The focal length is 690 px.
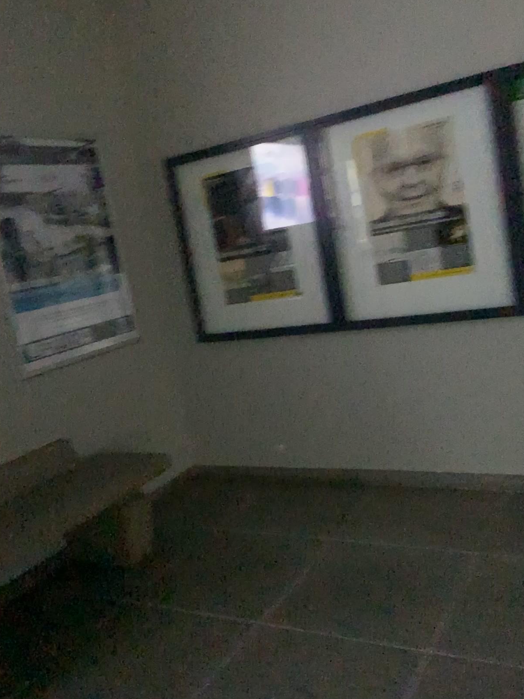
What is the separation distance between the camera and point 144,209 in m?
4.19

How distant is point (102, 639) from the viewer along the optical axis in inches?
110

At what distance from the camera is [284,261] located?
152 inches

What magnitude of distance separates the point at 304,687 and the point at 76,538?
5.49 feet

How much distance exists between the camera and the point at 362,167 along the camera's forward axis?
3.50 meters

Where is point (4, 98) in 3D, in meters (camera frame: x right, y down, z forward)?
(-1.30, -1.27, 3.46)

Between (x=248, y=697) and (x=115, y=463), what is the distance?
4.93 ft

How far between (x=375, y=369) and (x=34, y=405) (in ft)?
5.84

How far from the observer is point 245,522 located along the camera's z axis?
3648 millimetres

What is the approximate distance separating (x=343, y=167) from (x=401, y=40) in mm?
662

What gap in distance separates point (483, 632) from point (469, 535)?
71 cm

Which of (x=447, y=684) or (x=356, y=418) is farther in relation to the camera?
(x=356, y=418)

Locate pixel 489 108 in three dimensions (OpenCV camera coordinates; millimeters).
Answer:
(1043, -1102, 3121)

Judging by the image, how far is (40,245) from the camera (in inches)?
141

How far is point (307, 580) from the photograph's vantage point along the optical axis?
2.95 m

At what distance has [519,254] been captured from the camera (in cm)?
322

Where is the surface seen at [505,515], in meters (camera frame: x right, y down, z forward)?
(1.11, 0.76, 3.21)

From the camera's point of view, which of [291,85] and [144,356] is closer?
[291,85]

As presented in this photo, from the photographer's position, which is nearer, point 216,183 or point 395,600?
point 395,600

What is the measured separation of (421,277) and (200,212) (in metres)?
1.38

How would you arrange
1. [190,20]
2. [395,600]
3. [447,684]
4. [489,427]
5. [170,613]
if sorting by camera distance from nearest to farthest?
[447,684] < [395,600] < [170,613] < [489,427] < [190,20]

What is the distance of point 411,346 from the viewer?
142 inches

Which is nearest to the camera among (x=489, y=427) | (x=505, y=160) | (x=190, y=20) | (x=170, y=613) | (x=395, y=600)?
(x=395, y=600)
